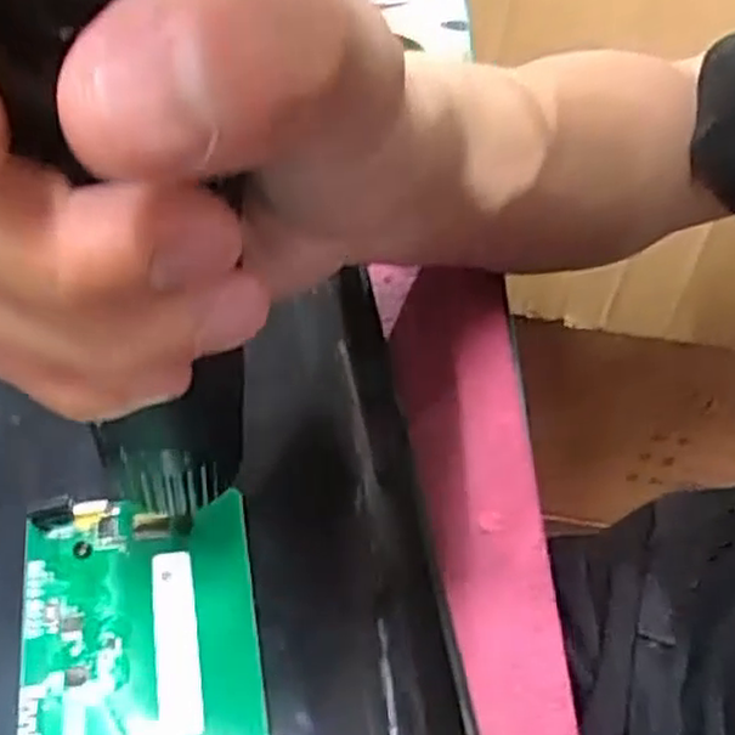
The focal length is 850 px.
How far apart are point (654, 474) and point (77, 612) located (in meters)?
0.65

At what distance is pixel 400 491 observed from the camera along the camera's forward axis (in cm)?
23.1

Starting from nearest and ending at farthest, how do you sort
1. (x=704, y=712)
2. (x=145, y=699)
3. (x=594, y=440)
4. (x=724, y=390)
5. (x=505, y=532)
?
(x=145, y=699)
(x=505, y=532)
(x=704, y=712)
(x=724, y=390)
(x=594, y=440)

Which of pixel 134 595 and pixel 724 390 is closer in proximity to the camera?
pixel 134 595

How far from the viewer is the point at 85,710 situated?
197mm

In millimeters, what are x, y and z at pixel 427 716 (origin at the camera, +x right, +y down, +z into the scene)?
(15, 87, 206)

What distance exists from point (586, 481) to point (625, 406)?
5.47 inches

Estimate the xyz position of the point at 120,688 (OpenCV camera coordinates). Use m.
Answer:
(-0.062, 0.080, 0.202)

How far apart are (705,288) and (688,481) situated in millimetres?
290

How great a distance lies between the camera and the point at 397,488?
231mm

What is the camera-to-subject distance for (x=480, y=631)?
0.738 feet

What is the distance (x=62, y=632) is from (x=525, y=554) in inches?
5.04

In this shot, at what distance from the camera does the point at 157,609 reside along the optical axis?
0.22 meters

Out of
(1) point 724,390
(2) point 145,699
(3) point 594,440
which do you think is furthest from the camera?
(3) point 594,440

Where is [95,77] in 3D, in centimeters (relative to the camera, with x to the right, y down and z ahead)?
(-2.8, -3.0, 8.9)

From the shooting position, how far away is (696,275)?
1.733 feet

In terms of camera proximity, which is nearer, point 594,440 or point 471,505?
point 471,505

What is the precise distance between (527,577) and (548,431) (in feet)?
1.60

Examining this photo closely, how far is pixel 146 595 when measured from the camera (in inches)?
8.59

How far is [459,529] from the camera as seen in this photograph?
9.57 inches

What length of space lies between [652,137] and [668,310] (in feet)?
0.85

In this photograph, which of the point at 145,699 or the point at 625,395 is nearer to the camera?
the point at 145,699

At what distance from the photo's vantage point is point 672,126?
32.0 centimetres
